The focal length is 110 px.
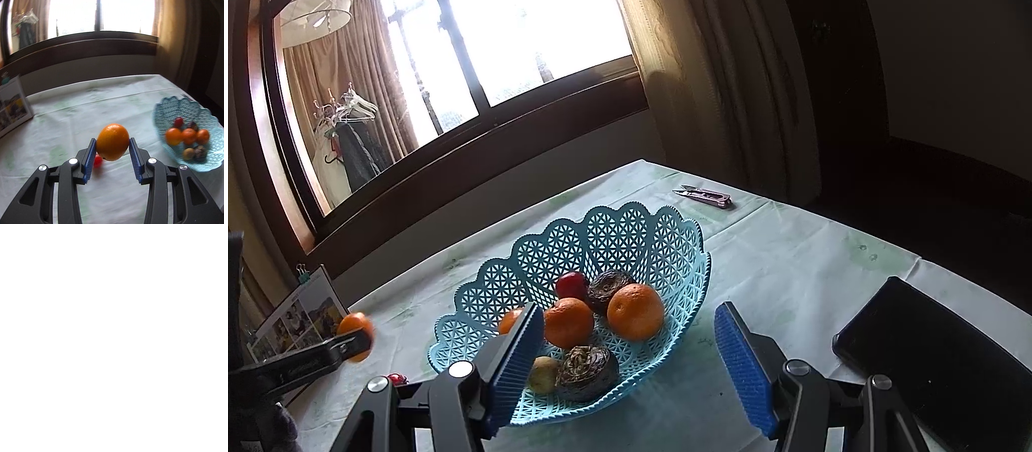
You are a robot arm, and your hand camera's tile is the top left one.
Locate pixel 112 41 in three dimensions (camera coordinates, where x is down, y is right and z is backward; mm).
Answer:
(-447, 5, -564)

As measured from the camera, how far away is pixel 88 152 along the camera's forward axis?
9.0 centimetres

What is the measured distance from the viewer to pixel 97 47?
21.91 inches

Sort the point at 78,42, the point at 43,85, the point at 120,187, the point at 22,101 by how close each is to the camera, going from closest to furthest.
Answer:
the point at 120,187 < the point at 22,101 < the point at 78,42 < the point at 43,85

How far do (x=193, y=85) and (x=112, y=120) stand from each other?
62.50 inches

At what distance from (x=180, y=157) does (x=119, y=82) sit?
1.092ft

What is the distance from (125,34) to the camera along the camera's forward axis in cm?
63.9

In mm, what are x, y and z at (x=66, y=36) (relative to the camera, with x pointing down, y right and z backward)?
(-489, -297, -515)

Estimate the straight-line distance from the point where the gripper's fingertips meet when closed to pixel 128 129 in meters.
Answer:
0.117

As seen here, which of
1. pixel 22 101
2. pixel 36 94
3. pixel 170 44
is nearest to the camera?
pixel 22 101

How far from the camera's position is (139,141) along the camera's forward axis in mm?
214

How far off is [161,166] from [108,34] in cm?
79.6

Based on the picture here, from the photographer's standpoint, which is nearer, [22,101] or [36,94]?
[22,101]

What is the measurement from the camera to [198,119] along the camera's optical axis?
9.01 inches

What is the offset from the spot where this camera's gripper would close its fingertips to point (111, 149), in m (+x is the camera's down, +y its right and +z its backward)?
(0.001, -0.001, 0.024)

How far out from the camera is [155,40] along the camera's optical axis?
28.61 inches

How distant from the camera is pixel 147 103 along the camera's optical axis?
312 mm

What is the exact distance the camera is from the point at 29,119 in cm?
25.4

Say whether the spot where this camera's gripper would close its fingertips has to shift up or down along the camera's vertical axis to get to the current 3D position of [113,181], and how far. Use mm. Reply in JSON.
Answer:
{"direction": "down", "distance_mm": 81}

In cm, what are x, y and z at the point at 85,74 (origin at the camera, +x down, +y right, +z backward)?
(-23.5, -16.9, -62.9)

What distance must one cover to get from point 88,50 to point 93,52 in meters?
0.033

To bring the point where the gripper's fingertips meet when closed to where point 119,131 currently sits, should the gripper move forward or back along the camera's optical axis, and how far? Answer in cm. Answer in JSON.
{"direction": "back", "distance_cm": 1.8}

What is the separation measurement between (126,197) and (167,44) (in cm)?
92.6

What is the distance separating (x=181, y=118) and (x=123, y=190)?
0.211 m

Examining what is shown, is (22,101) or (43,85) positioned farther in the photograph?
(43,85)

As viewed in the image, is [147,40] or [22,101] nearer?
[22,101]

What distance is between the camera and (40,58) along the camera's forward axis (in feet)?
1.509
